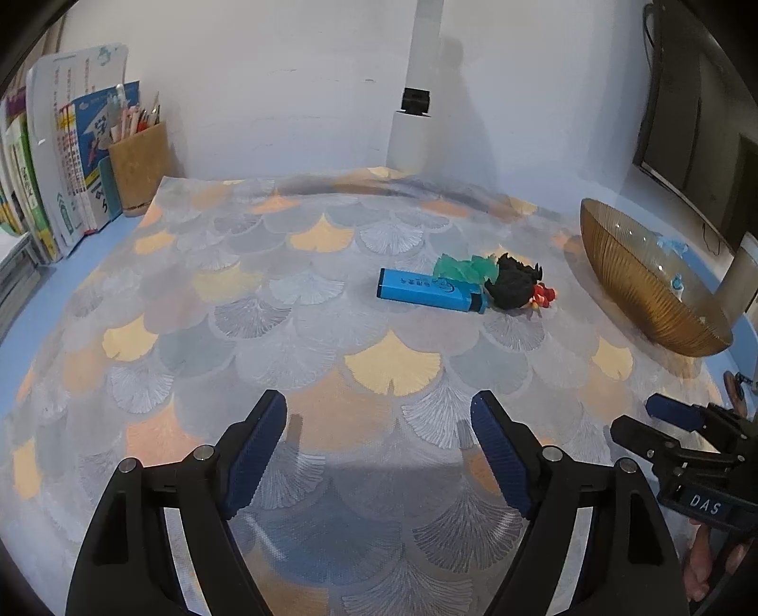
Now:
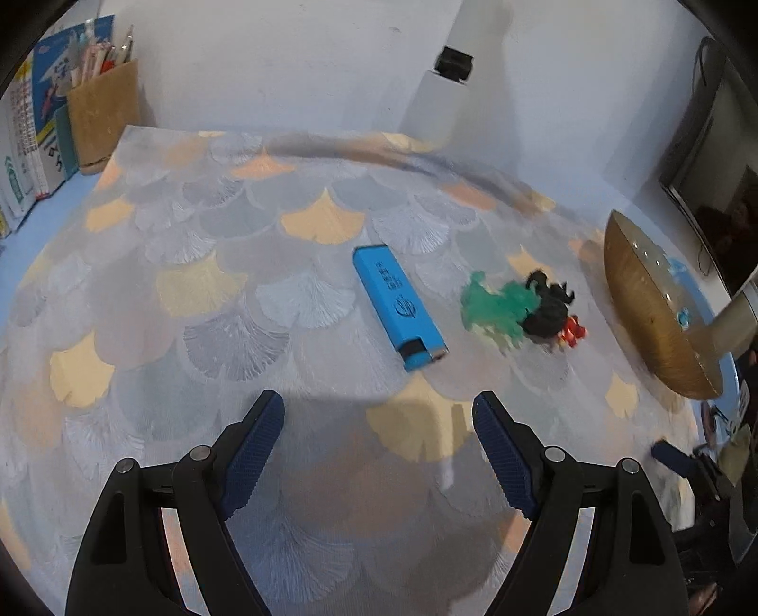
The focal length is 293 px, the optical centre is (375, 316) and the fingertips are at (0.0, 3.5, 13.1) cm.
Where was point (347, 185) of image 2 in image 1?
[340, 210]
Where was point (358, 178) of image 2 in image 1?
[349, 205]
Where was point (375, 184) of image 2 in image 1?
[363, 207]
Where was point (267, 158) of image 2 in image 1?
[279, 197]
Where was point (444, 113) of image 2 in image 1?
[413, 143]
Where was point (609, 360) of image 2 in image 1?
[594, 327]
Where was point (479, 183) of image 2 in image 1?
[456, 198]
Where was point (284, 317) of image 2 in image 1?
[288, 298]
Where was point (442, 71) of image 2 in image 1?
[407, 109]
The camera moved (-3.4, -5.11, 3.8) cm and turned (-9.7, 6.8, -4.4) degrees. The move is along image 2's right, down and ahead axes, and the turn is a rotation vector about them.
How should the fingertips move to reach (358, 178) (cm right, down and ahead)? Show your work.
In image 1: (349, 205)
Lens distortion: small
With the camera's turn undone = (349, 205) rotated by (9.7, -6.8, 4.4) degrees = (321, 138)
Parallax in y = 138 - 178 = -40 px
Pixels from centre = 138 - 316 = -178 px
Depth = (focal length * move down - pixels from centre * move ahead) / parallax = (293 * (-5.11) - (-178) * 3.8) / (-40) = (-1497.23 - (-676.4)) / (-40) = -820.83 / (-40) = 20.5 cm
Right of the camera ≈ -1.3 cm
Down from the camera ≈ -10.4 cm
Offset = (right, down, depth) - fingertips = (-1.3, -10.4, 20.5) - (0.0, 3.5, 13.1) = (-1.3, -13.9, 7.4) cm
Between the fingers? no
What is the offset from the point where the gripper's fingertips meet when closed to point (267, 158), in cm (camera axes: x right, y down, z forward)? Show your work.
In image 1: (279, 197)
Lens distortion: too large to triangulate
Depth ≈ 21.6 cm
Right of the camera ≈ -9.4 cm
Down from the camera ≈ -13.8 cm
Offset = (right, down, depth) - fingertips = (-9.4, -13.8, 21.6) - (0.0, 3.5, 13.1) = (-9.4, -17.3, 8.5) cm
Between the fingers? no
